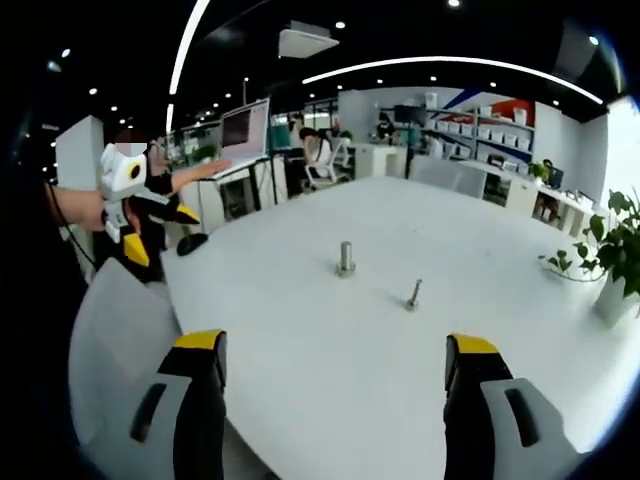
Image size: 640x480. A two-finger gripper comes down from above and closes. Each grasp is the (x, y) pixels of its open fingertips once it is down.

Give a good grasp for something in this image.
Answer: [[335, 255], [356, 255]]

